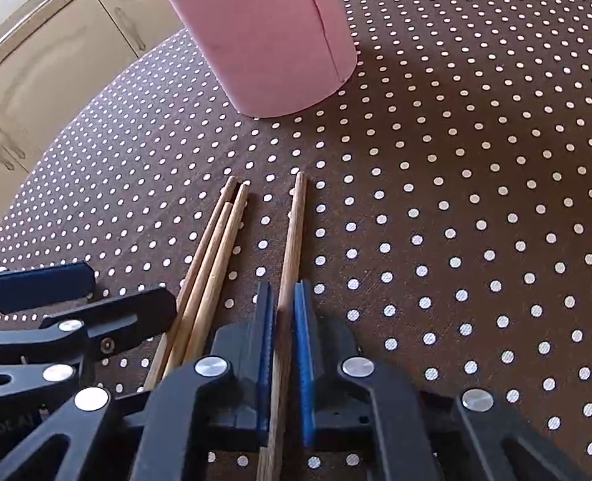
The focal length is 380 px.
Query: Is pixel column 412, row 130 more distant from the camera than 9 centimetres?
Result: yes
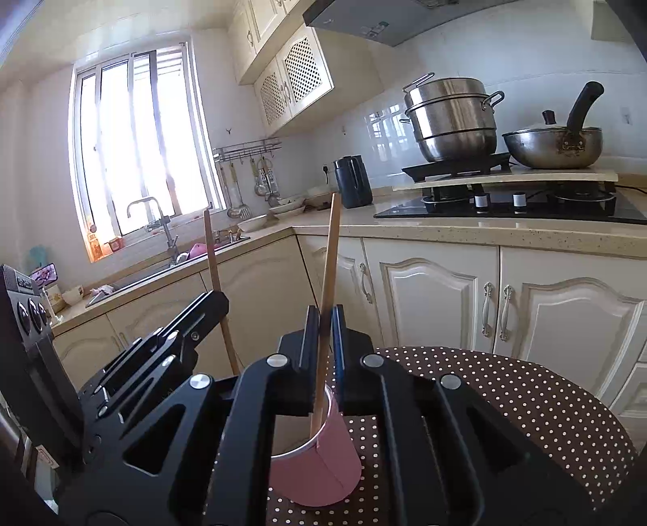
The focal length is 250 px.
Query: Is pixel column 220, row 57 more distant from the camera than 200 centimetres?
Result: no
